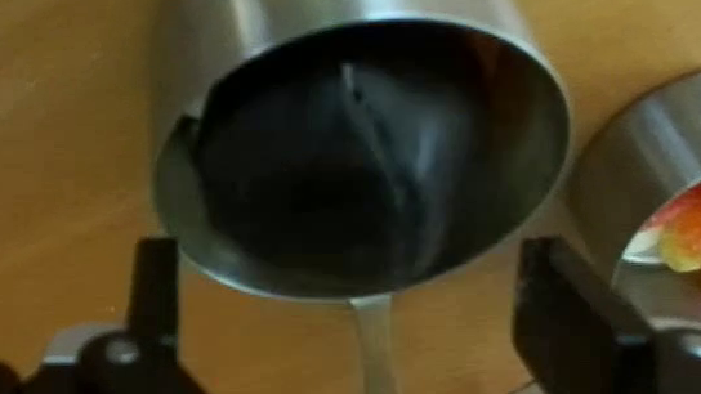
Measured point to point, the surface at (565, 52) and the surface at (646, 129) are 0.028 metres apart.
Judging by eye, the surface at (427, 225) is 0.208 metres from the camera.
The distance from the camera to the surface at (565, 52) is 0.238 metres.
